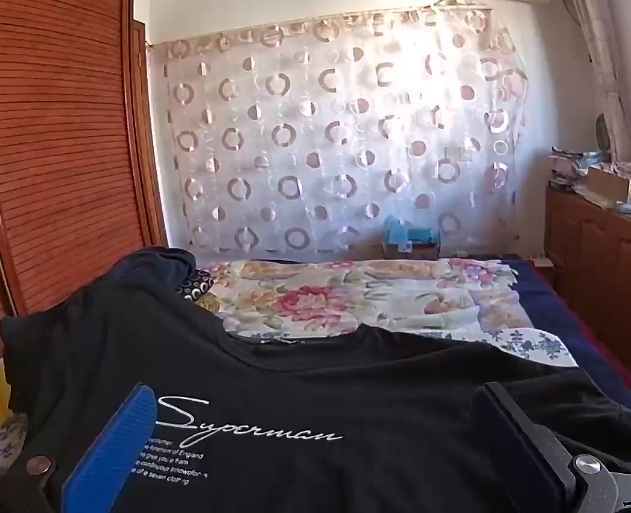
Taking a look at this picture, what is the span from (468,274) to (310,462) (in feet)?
4.080

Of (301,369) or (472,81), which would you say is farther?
(472,81)

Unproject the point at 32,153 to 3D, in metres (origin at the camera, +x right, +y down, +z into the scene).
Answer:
(-0.769, -0.298, 0.789)

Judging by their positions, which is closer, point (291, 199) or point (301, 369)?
point (301, 369)

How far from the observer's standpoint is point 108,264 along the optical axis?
1153 mm

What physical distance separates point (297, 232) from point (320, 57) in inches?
42.48

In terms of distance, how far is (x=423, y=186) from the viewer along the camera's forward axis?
2108 millimetres

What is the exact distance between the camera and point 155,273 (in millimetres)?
485

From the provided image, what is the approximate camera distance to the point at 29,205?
2.601ft

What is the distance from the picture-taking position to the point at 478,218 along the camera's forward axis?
2.089 meters

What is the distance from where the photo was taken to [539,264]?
1950 mm

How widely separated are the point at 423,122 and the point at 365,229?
0.720 meters

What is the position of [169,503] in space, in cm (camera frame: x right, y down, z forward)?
(-11.3, 18.7, 22.7)

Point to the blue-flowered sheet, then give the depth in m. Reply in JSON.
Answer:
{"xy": [528, 341], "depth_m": 0.404}

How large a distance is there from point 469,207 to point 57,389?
2.175 m

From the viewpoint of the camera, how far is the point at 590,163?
1555mm

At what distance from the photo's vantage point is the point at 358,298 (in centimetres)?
124.1

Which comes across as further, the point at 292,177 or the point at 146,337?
the point at 292,177
